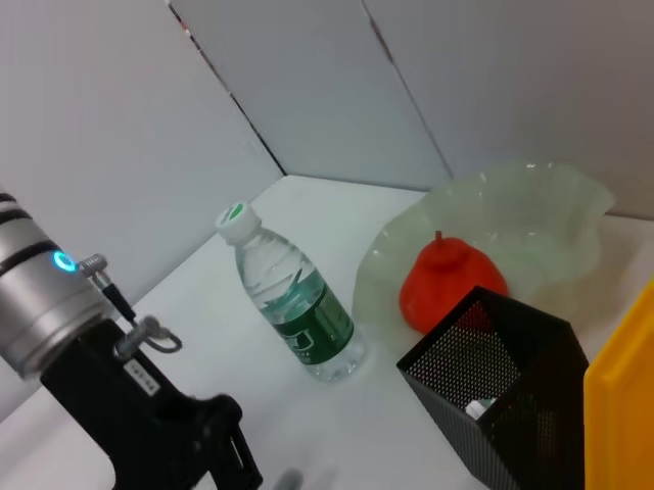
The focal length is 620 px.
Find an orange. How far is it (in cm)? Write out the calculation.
Pixel: (449, 285)
Edges: (400, 297), (487, 256)
Span in the image = sqrt((487 - 400)**2 + (297 - 256)**2) = 96 px
True span ~ 7.8 cm
Distance from the camera = focal length * true span / span in the image = 620 * 7.8 / 96 = 50.4 cm
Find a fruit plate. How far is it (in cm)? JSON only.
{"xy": [532, 210], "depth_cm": 54.7}
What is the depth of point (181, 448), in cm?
35.4
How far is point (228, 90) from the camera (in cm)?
93.6
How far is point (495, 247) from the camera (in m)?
0.569
